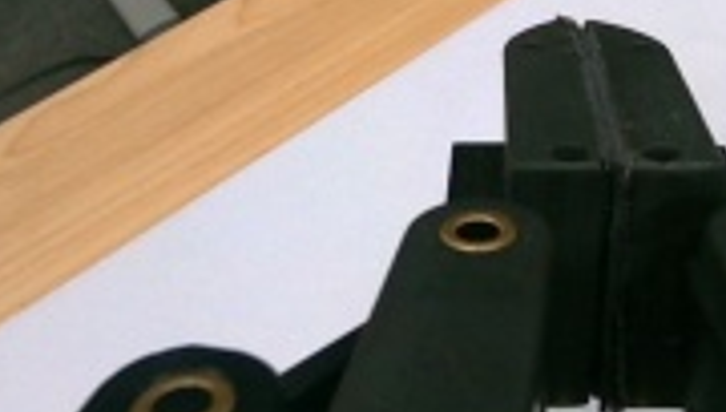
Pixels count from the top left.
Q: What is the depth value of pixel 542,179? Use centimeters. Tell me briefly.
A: Pixel 542,179 sits about 8.6 centimeters away.
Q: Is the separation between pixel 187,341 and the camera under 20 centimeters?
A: No
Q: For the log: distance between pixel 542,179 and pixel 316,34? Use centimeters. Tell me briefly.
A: My estimate is 25.9 centimeters.
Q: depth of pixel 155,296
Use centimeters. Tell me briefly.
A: Depth: 25.6 centimeters.
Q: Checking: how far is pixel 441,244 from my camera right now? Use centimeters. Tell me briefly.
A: Around 7.9 centimeters.
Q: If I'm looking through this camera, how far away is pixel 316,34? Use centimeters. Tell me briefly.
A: Around 33.5 centimeters.
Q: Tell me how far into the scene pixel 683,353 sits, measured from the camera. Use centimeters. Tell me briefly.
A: 8.7 centimeters, roughly.
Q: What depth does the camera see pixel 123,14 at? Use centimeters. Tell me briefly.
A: It's 138.9 centimeters away.
